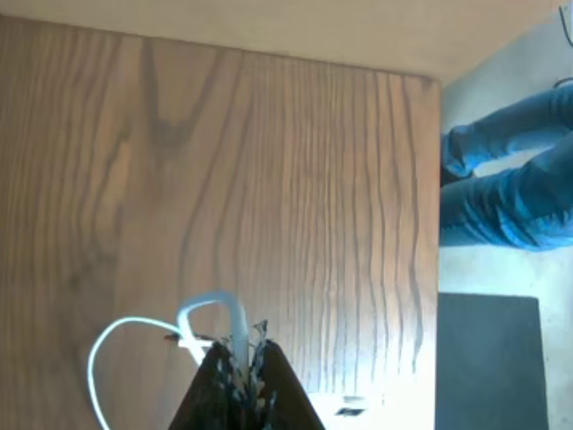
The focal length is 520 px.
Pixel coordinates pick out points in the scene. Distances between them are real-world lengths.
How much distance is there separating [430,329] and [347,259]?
93 millimetres

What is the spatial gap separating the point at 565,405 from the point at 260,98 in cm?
134.0

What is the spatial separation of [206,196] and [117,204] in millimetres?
70

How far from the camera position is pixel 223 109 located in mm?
430

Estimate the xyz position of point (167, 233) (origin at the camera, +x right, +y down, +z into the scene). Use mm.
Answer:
(-95, 15, 406)

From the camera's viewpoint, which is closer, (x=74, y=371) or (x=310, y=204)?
(x=74, y=371)

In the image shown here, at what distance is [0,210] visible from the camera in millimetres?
376

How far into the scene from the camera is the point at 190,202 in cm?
41.3

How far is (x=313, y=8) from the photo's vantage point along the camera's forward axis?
0.374 metres

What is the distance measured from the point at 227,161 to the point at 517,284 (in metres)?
1.196

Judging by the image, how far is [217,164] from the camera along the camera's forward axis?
16.66 inches

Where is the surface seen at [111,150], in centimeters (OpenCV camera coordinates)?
(-14.0, -5.2, 40.3)

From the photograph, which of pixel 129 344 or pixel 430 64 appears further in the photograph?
pixel 430 64

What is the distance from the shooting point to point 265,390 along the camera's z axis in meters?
0.079

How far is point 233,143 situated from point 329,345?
18.3cm

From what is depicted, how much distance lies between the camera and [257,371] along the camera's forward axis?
86 mm

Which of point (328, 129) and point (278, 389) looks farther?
point (328, 129)

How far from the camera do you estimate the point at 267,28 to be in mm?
404

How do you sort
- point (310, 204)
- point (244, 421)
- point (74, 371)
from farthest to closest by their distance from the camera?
point (310, 204) → point (74, 371) → point (244, 421)

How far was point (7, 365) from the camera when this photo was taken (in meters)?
0.364

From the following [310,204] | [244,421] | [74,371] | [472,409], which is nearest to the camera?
[244,421]

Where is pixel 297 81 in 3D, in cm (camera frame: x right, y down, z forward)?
(0.9, -11.6, 45.1)

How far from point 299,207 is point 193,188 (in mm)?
89
